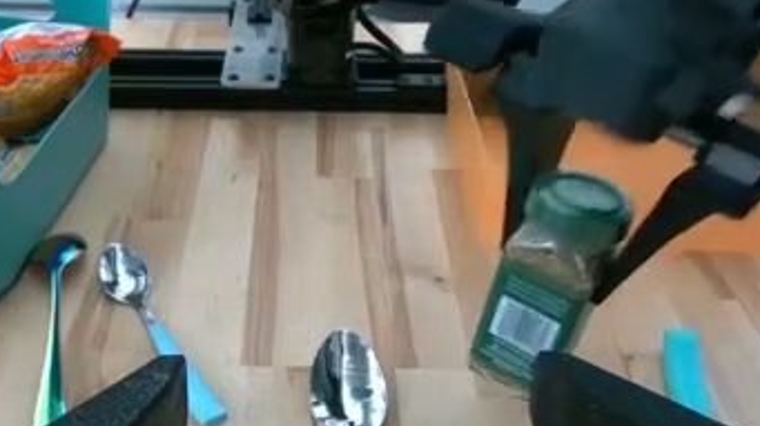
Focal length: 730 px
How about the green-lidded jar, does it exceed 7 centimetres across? no
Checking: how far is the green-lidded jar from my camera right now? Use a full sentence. The green-lidded jar has a depth from the camera of 31.9 centimetres.
